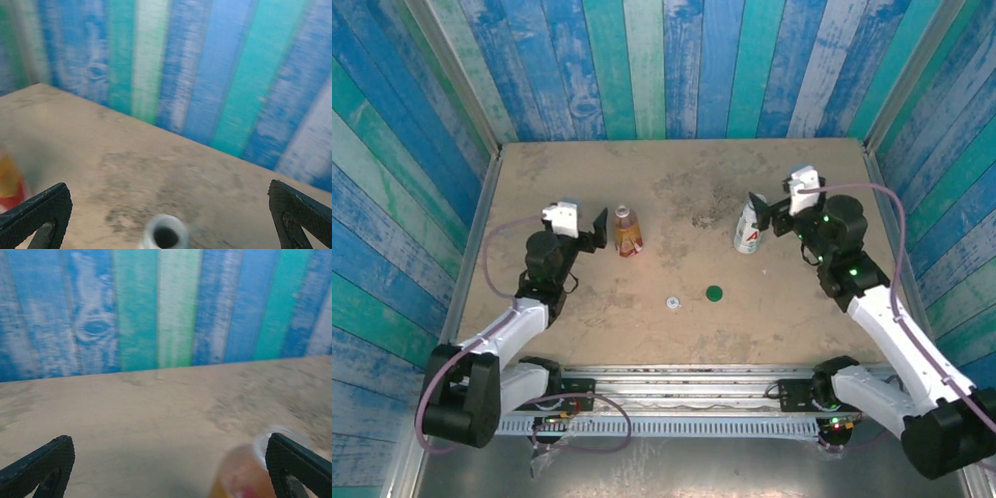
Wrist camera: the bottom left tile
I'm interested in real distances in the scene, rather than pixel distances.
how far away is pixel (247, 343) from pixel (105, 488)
The distance of pixel (105, 488) from pixel (247, 343) is about 50.1 centimeters.
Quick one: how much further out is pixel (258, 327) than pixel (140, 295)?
In this image, pixel (258, 327) is behind pixel (140, 295) by roughly 10.8 centimeters.
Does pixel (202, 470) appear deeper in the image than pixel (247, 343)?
no
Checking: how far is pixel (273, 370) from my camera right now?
The z-distance from the camera to pixel (273, 370) is 56.6 centimeters.
